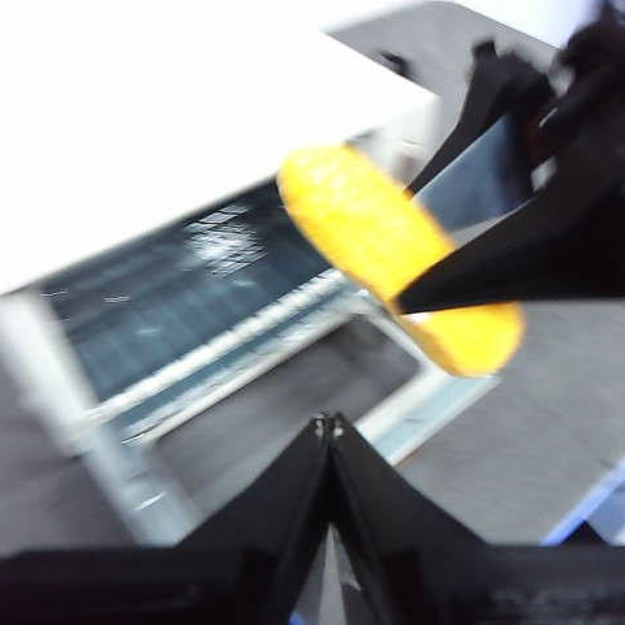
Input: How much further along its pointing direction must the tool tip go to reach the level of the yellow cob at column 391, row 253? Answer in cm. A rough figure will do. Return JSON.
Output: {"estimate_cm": 9}
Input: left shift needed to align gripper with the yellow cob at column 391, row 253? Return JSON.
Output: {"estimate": false}
